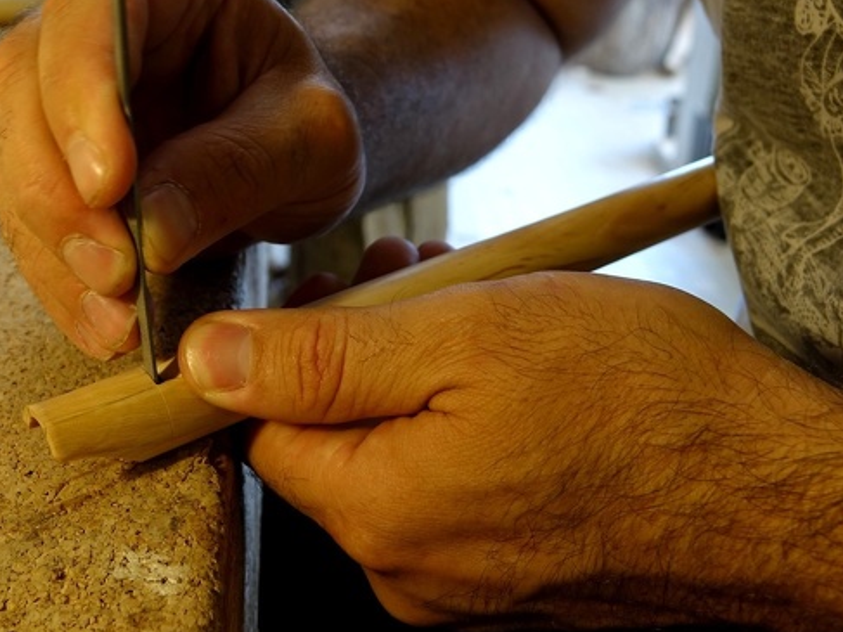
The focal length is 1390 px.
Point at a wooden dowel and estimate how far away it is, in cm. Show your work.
Location: (492, 258)
Edges: (51, 445), (710, 180)
Span in pixels = √((710 − 51)² + (445 − 180)²) = 710 px
True span ≈ 29.1 cm
Distance = focal length × true span ÷ span in pixels = 1390 × 29.1 ÷ 710 = 57.0 cm
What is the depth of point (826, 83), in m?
0.575
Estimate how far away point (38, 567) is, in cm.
47.1
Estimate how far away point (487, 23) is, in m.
0.806
